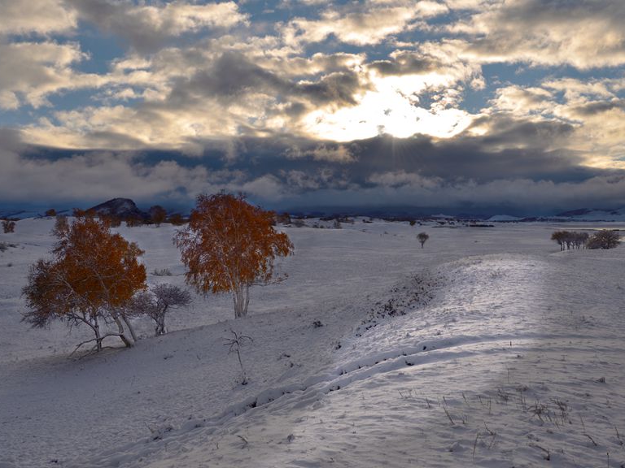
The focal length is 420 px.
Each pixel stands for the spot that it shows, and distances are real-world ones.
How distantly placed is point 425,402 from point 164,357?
58.8ft

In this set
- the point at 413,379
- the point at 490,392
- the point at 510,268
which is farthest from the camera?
the point at 510,268

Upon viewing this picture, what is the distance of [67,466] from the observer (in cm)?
1272

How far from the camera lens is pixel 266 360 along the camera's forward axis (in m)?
20.2

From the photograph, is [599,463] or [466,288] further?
[466,288]

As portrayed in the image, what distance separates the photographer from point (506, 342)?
47.7ft

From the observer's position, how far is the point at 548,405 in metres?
9.27

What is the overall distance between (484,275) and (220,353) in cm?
1773

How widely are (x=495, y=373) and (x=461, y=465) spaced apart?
16.5 feet

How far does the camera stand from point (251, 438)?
400 inches

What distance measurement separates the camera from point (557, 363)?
39.8ft

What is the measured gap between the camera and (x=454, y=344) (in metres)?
15.1

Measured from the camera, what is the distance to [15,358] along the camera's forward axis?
27.1 metres

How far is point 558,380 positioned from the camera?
35.2 ft

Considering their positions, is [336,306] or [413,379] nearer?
[413,379]

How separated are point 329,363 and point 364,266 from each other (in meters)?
44.2

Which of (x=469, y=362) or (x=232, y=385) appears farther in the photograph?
(x=232, y=385)

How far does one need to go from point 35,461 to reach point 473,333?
1552 centimetres

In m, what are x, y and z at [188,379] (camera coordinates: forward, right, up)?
(19.36, -5.68, -6.70)

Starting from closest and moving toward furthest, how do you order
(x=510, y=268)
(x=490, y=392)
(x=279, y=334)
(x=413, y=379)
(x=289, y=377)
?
(x=490, y=392), (x=413, y=379), (x=289, y=377), (x=279, y=334), (x=510, y=268)

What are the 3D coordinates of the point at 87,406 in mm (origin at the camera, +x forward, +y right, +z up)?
(18023, -9545, -7353)

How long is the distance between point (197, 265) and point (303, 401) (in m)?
20.6

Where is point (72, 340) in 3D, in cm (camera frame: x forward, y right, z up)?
(3169, -1792, -800)
